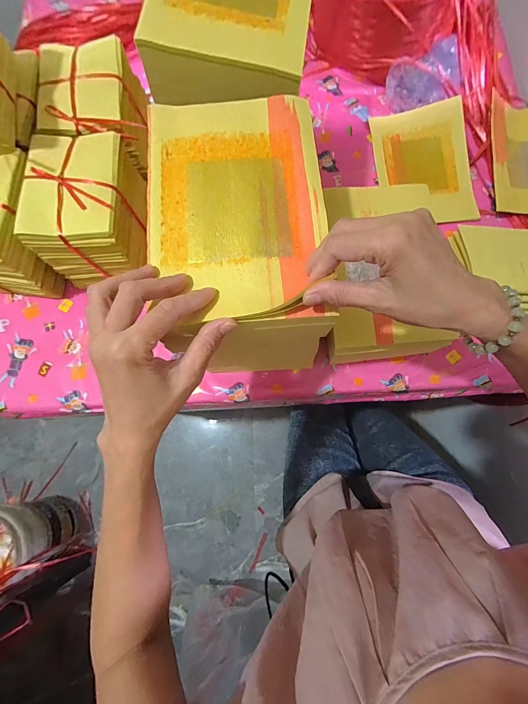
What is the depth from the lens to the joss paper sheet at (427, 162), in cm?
57.8
